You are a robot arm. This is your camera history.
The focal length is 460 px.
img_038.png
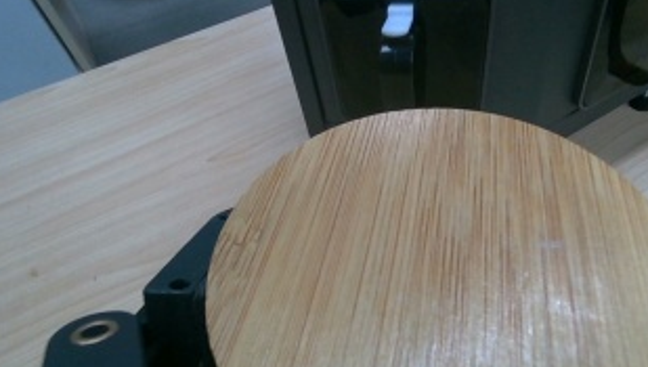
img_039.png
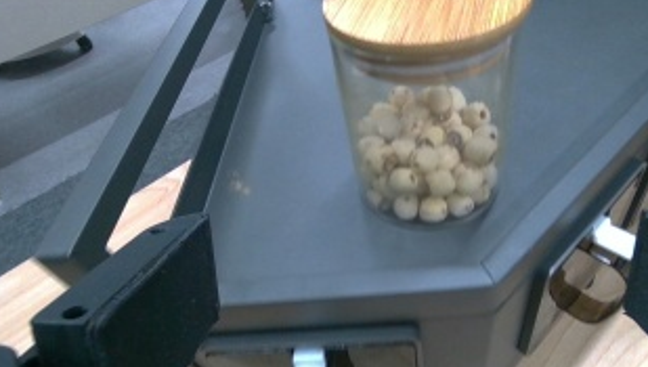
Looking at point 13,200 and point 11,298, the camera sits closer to point 11,298.
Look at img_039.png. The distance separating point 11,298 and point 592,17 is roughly 0.442 m.
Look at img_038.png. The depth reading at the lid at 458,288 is 0.065 m.
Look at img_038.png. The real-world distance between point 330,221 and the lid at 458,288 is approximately 0.024 m.
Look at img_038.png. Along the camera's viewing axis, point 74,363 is 0.066 m out.
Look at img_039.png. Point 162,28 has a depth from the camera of 1.980 m.
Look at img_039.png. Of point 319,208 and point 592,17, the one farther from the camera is point 592,17.
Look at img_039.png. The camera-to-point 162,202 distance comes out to 0.390 m.
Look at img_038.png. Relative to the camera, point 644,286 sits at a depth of 0.062 m.
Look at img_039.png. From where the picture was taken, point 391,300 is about 0.145 m away.
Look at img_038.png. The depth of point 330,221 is 0.077 m.
